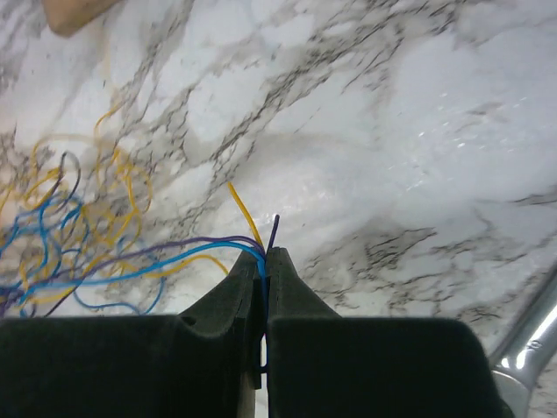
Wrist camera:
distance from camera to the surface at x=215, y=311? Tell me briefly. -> About 8.0 centimetres from the camera.
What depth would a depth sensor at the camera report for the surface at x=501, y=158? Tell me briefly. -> That's 17.1 centimetres.
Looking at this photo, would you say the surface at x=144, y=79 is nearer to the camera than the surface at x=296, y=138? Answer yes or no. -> No
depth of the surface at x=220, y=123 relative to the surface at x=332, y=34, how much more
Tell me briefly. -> Something like 3.2 centimetres.
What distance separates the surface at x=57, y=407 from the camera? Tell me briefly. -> I'd estimate 2.9 centimetres.
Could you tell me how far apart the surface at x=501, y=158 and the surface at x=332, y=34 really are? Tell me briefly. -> I get 11.5 centimetres.
